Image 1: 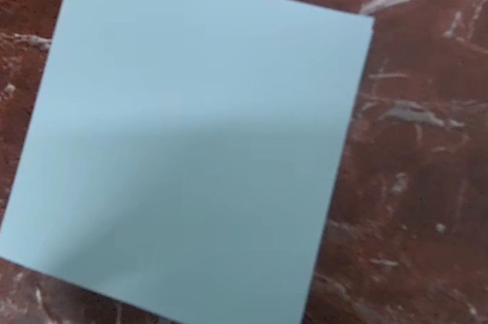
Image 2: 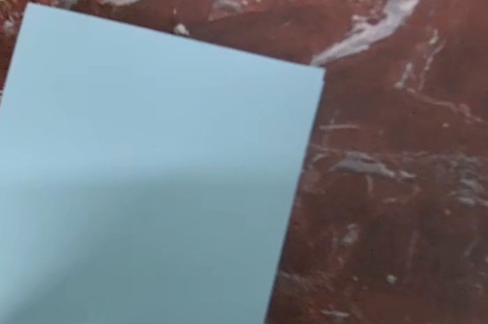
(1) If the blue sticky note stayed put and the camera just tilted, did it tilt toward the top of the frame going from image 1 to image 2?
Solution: yes
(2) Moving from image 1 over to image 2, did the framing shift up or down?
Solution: up
